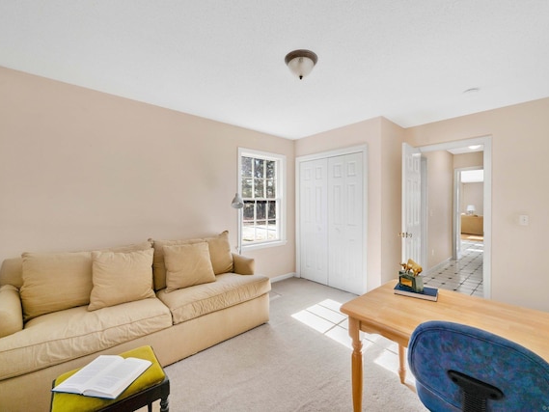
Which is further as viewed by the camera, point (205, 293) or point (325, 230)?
point (325, 230)

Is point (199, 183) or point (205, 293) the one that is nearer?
point (205, 293)

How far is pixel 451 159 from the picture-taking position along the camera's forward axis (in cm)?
538

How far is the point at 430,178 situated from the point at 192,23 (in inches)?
185

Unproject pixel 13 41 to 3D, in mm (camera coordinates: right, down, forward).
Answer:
(-1917, -1213, 1872)

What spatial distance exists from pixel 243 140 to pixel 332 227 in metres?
1.99

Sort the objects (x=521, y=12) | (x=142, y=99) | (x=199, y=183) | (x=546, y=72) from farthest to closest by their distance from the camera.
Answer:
(x=199, y=183) → (x=142, y=99) → (x=546, y=72) → (x=521, y=12)

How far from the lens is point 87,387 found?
120 cm

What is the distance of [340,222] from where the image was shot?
3801 mm

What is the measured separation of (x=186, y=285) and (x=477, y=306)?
2423 mm

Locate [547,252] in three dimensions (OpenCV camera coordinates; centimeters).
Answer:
(302, 51, 255)

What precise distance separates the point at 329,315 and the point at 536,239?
98.6 inches

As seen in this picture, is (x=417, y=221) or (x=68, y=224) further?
(x=417, y=221)

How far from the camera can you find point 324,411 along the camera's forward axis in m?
1.61

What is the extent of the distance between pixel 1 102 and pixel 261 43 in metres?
2.36

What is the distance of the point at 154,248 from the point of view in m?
2.77

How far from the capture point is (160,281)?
264 cm

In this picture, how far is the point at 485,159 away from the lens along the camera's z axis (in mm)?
2974

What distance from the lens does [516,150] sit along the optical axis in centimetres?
274

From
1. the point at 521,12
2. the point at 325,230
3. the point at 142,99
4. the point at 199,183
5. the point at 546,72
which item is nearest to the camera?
the point at 521,12

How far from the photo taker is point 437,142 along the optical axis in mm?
3394

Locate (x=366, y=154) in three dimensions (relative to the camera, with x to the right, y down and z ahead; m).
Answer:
(1.31, -0.73, 3.40)

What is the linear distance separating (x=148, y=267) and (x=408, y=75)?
307 cm
